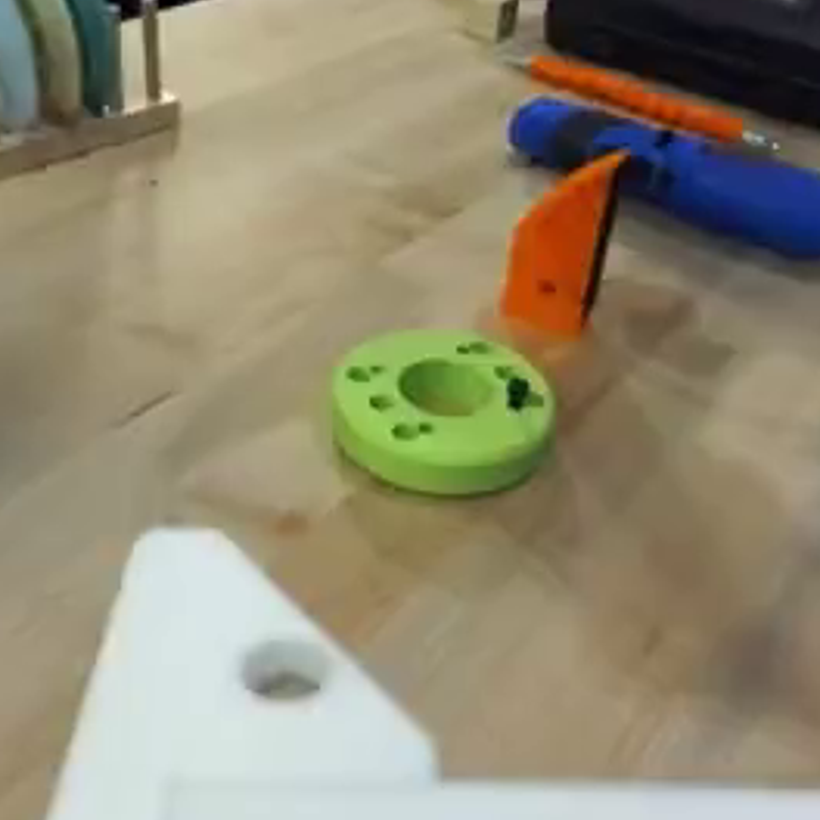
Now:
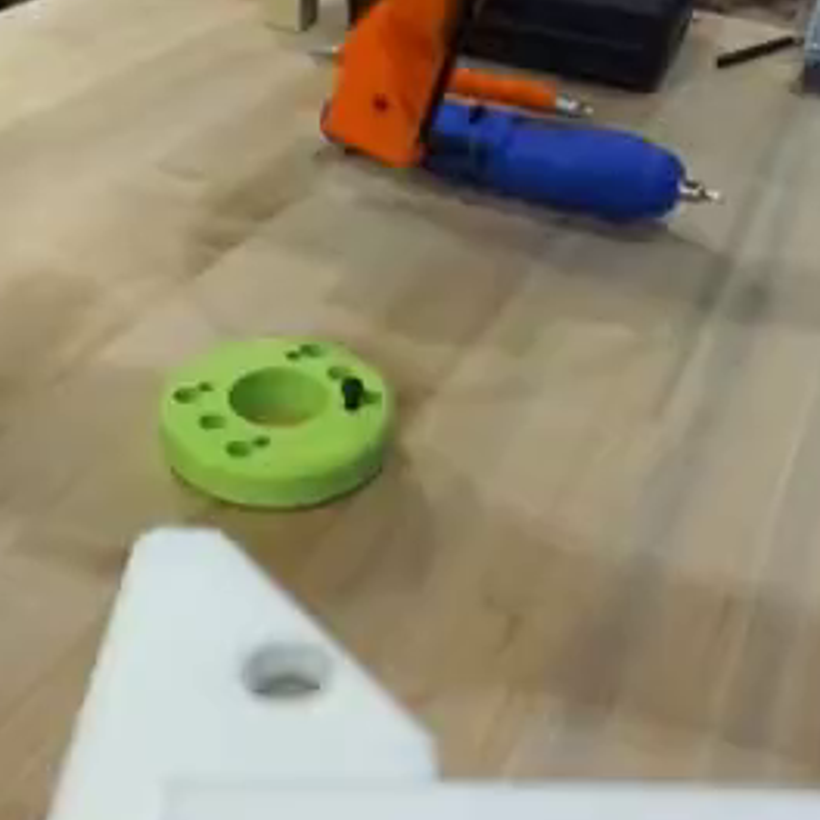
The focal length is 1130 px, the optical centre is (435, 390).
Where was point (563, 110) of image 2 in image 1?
[750, 143]
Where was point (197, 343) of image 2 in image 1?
[372, 327]
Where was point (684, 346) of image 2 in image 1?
out of view
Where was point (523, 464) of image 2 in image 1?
[677, 484]
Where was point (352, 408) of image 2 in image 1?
[516, 407]
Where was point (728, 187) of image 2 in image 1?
out of view
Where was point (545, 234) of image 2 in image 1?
[720, 263]
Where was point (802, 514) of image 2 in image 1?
out of view
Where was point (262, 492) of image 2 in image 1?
[419, 477]
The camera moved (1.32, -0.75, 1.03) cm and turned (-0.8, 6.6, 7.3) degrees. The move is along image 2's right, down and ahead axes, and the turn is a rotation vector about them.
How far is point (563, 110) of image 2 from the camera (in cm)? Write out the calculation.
In image 1: (750, 143)
Lens distortion: small
Corrected for the turn = (750, 143) rotated by (0.8, -6.6, -7.3) degrees = (581, 103)
Shift in x = 581 - 563 = 18 px
Pixels from centre = 581 - 435 = 146 px
Depth = (focal length * move right - pixels from centre * move ahead) / shift = (1130 * 1.32 - 146 * 1.03) / 18 = (1491.6 - 150.38) / 18 = 1341.22 / 18 = 74.5 cm
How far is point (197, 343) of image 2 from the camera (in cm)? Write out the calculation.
In image 1: (372, 327)
Lens distortion: small
Corrected for the turn = (372, 327) rotated by (0.8, -6.6, -7.3) degrees = (232, 327)
Shift in x = 232 - 197 = 35 px
Pixels from centre = 232 - 435 = -203 px
Depth = (focal length * move right - pixels from centre * move ahead) / shift = (1130 * 1.32 - (-203) * 1.03) / 35 = (1491.6 - (-209.09)) / 35 = 1700.69 / 35 = 48.6 cm
